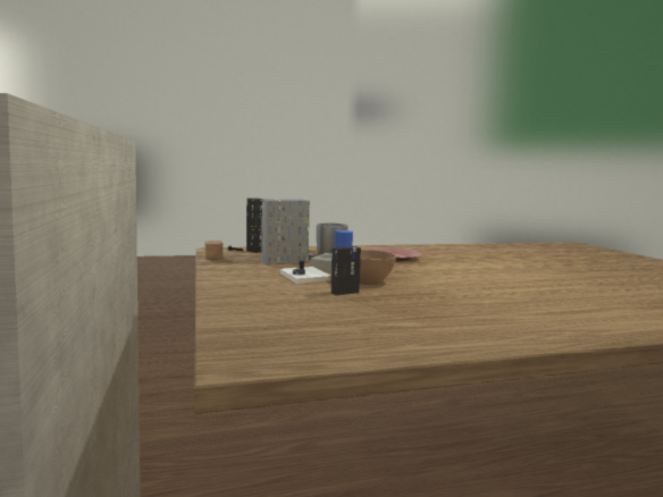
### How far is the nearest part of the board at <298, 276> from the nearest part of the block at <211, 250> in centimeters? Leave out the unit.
20.3

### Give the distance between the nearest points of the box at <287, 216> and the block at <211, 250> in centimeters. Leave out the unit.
9.2

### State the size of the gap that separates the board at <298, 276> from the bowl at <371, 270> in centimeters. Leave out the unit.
3.4

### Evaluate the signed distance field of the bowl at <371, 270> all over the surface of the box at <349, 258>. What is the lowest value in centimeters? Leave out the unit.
2.5

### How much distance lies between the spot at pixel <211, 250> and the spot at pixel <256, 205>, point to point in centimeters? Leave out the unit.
17.0

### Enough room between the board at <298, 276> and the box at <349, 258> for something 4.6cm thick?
Yes

